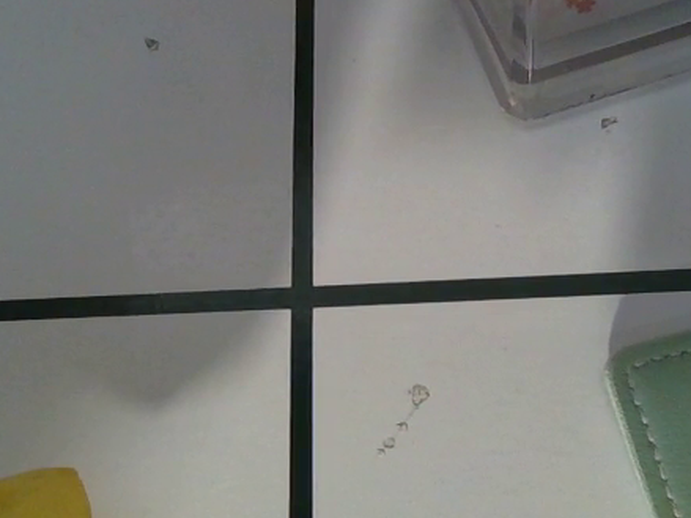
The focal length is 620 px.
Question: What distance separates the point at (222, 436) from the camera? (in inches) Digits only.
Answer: 4.2

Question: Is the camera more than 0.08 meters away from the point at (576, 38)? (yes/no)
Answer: yes

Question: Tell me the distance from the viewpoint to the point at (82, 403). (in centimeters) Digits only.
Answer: 11.2

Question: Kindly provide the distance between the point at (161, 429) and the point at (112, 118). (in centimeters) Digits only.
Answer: 6.3

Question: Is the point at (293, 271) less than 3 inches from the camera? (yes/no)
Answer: no

